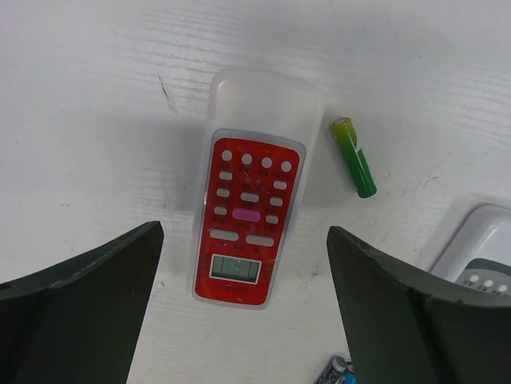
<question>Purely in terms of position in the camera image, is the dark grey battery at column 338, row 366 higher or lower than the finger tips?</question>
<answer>lower</answer>
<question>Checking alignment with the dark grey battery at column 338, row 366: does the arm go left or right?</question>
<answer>right</answer>
